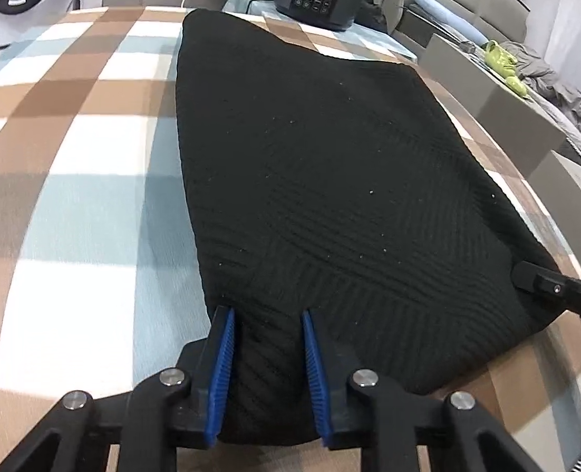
**Which one is closer up, pixel <249, 54> or pixel <222, 257>?**
pixel <222, 257>

**Is pixel <105, 386> less than 4.5 centimeters from the camera?**
no

**Not the pixel distance, the real one: how far is pixel <105, 386> from pixel <222, 257>, in cm? Roughly is fine.**
7

**Estimate how far from the lens pixel <302, 365> is. [cm] Roughly is fine.**
12

